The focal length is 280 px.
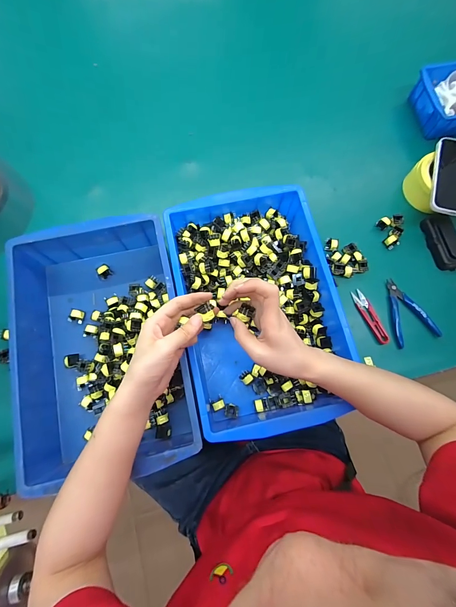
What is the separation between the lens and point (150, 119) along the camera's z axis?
26.84 inches

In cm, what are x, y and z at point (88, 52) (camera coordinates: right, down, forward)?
(-31.0, -55.7, 62.1)

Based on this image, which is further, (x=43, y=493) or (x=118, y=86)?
(x=118, y=86)

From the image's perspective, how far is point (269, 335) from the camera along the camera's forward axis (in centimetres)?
31.0

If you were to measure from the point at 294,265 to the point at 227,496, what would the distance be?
1.386 feet

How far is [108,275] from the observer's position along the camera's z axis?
50.3cm

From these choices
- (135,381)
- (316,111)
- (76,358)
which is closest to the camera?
(135,381)

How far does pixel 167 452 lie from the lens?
0.359m

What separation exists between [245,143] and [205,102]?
0.136 m

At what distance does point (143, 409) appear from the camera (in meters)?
0.317

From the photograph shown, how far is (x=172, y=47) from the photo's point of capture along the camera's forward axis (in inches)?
24.85

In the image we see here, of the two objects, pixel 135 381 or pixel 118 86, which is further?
pixel 118 86

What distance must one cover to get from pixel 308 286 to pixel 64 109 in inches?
25.52

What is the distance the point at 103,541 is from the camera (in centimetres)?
31.5

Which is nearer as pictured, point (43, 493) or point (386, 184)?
point (43, 493)

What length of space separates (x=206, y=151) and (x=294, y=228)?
1.254 feet

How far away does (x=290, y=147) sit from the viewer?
65.4 cm

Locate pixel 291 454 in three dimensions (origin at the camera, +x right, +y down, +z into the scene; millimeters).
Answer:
(119, 281, 520)

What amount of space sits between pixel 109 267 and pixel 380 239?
50.3 centimetres

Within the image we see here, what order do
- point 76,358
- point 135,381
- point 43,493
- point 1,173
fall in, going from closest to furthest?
point 135,381 < point 43,493 < point 76,358 < point 1,173

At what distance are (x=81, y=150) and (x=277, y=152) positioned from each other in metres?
0.456

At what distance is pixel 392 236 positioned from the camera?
1.668 feet

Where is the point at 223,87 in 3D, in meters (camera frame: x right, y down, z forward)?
(-0.012, -0.512, 0.663)
